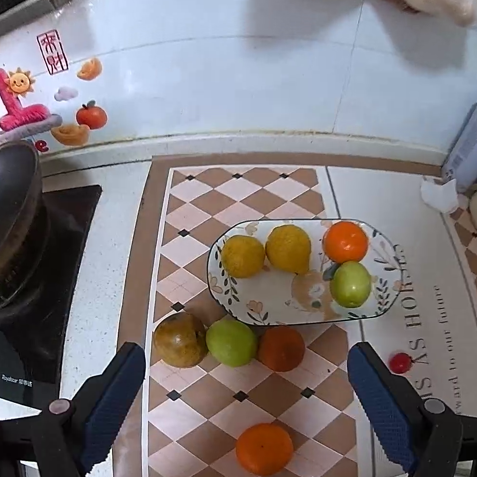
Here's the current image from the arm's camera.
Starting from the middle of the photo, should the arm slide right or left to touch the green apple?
right

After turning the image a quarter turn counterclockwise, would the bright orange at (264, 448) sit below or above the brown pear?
above

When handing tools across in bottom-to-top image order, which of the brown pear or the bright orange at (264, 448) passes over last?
the brown pear

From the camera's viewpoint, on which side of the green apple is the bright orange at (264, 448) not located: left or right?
right

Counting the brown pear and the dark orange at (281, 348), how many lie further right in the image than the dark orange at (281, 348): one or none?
none

